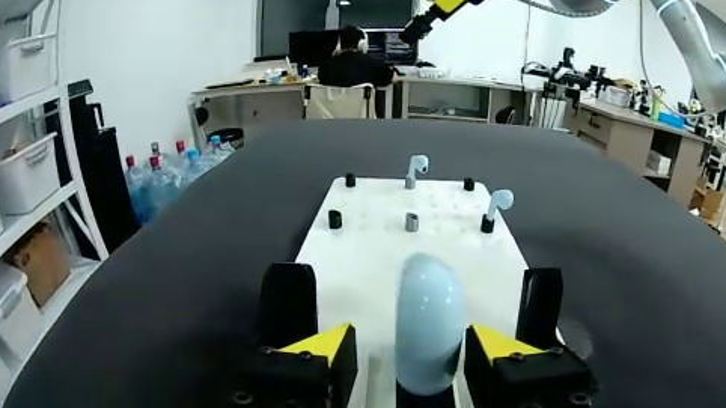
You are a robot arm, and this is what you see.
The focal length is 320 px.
To grasp the case, the gripper must open about 0.022 metres.
